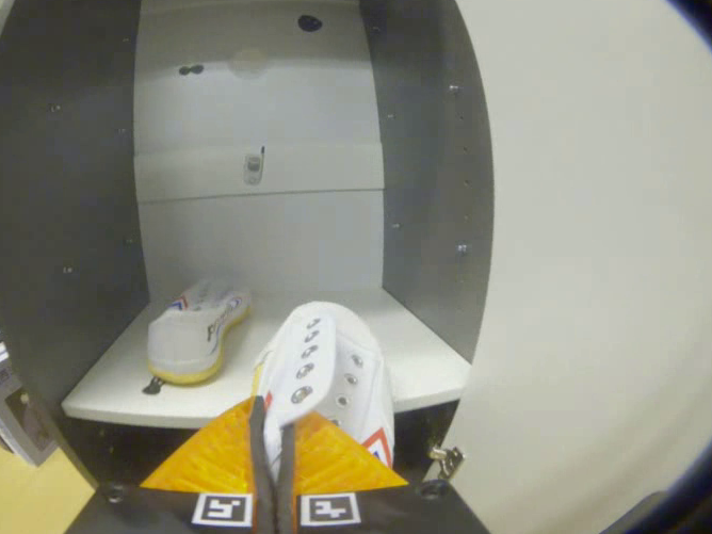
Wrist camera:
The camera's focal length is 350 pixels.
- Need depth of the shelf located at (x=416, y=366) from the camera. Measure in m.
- Roughly 0.281 m from the viewpoint.
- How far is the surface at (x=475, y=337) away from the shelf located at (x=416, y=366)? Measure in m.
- They're about 0.057 m apart.
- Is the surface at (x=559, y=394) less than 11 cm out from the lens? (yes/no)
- No.
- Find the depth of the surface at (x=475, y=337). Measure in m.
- The depth is 0.277 m.
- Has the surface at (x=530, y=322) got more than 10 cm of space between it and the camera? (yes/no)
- Yes.
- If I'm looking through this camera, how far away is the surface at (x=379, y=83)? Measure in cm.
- That's 41.8 cm.
